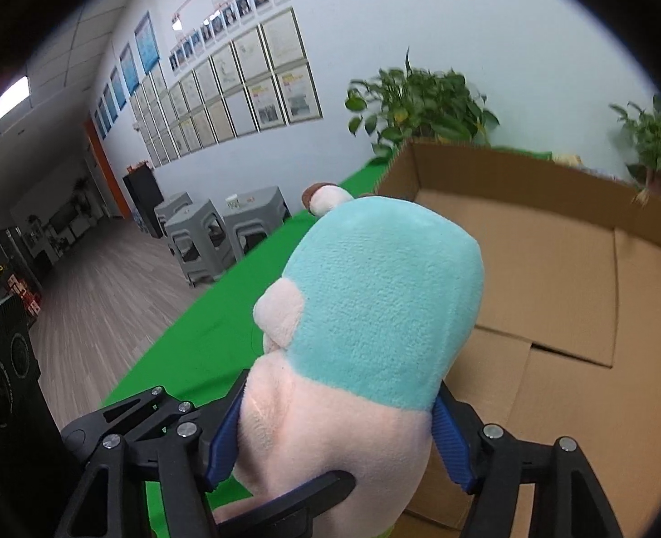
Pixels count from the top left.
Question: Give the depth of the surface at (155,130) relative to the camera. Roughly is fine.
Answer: Looks like 2.0 meters.

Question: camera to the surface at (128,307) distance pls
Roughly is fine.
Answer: 1.8 meters from the camera.

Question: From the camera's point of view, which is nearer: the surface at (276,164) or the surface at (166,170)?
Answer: That would be the surface at (276,164).

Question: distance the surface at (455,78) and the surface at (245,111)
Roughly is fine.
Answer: It comes to 1.2 meters.

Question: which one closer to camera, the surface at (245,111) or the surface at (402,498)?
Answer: That's the surface at (402,498).

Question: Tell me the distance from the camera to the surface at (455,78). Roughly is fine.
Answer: I'd say 0.7 meters.

